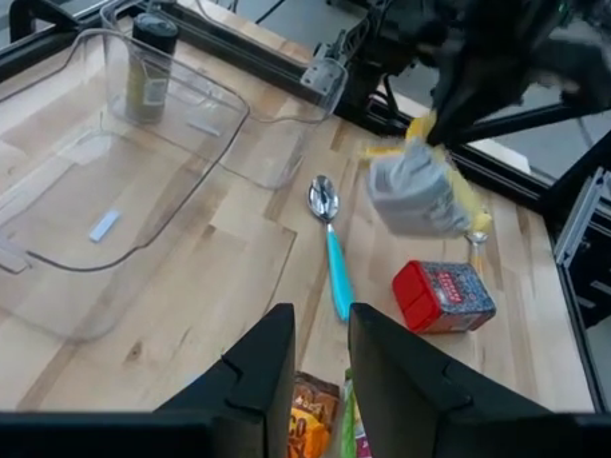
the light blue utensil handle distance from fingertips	32.3 centimeters
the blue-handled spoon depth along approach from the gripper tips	39.8 centimeters
